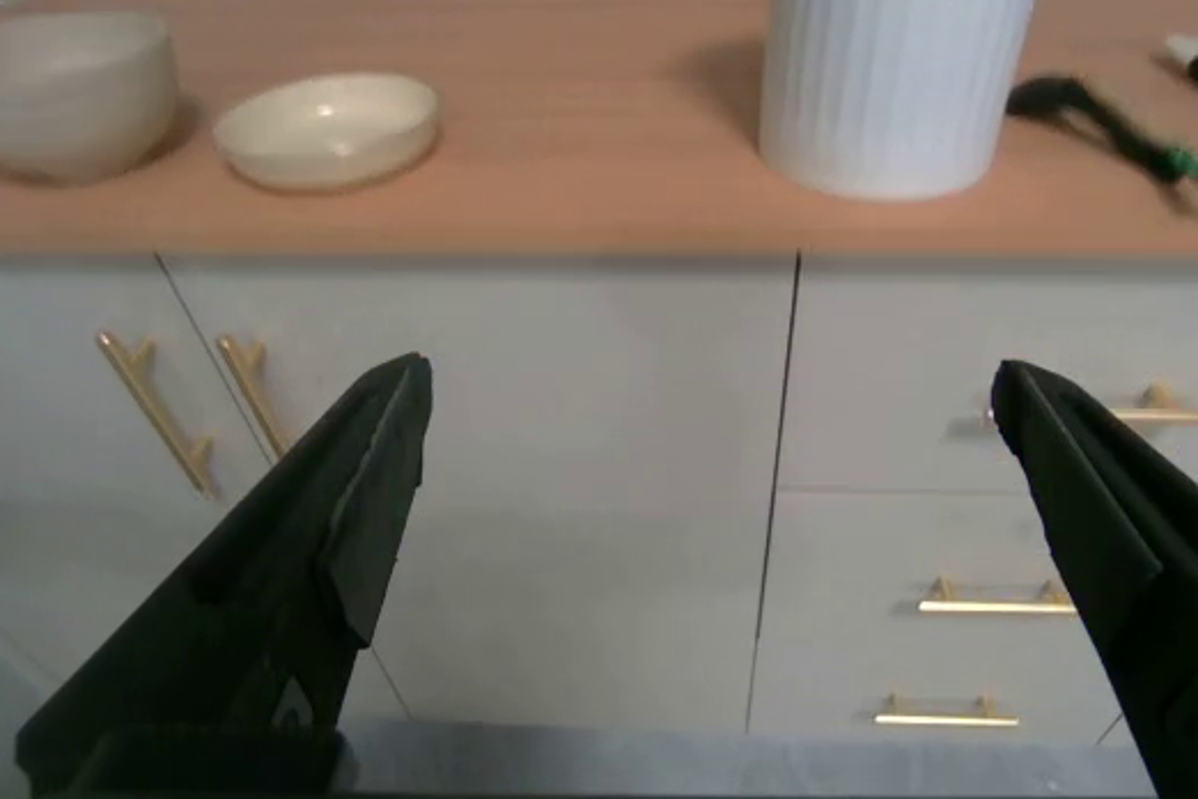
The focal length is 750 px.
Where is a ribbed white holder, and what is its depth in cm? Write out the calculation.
Pixel: (891, 79)
Opposite edges: (763, 92), (1008, 92)
Size in pixels = 1008 - 763 = 245 px
Physical size ≈ 12.9 cm
Depth = focal length · physical size / size in pixels = 750 · 12.9 / 245 = 39.5 cm
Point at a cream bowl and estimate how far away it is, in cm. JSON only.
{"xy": [51, 83], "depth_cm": 39.8}
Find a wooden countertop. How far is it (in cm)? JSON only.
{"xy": [597, 205], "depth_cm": 41.5}
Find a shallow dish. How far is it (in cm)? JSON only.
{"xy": [327, 125], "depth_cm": 49.9}
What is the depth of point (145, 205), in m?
0.437
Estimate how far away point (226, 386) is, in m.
0.529
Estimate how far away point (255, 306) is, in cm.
46.8
